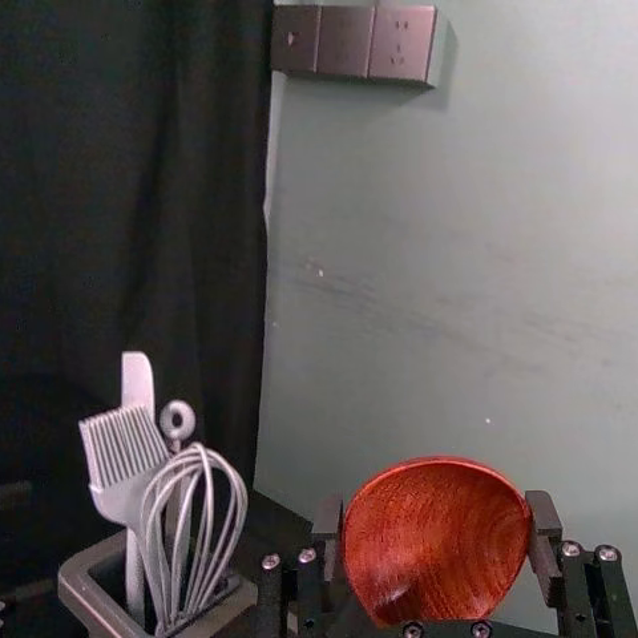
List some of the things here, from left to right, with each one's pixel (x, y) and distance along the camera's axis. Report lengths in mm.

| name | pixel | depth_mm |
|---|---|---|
| gray utensil holder | [91, 582] | 248 |
| white basting brush | [124, 447] | 238 |
| white utensil handle | [133, 561] | 263 |
| white spatula | [137, 382] | 268 |
| white utensil handle | [177, 419] | 271 |
| white whisk | [193, 467] | 230 |
| brown wall socket | [346, 32] | 684 |

